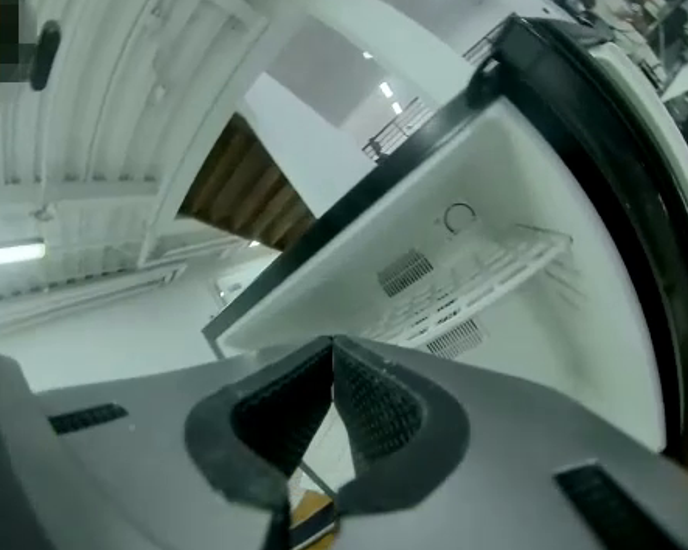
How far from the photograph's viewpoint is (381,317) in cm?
41.3

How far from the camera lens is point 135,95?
94.9 cm

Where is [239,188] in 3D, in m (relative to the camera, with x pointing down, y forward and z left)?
(-0.919, 2.303, 1.153)

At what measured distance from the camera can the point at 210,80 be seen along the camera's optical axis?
1134mm

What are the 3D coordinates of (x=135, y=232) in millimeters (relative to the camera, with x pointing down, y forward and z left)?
(-368, 2042, 2323)

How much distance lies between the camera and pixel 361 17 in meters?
0.699

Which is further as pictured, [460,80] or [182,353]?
[182,353]

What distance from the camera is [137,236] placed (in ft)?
6.934

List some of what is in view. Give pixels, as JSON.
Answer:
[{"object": "shelf", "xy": [497, 269]}]

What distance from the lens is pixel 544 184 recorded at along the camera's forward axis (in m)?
0.136

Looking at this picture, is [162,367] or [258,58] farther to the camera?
[162,367]

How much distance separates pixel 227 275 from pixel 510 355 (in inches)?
163.31

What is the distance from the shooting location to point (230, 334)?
270 millimetres

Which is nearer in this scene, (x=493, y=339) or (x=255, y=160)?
(x=493, y=339)

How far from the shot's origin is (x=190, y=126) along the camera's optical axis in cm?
133.4

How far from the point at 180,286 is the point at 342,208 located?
3821mm

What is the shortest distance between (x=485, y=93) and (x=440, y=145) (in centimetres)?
4.8

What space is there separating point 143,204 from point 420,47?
2.632 metres
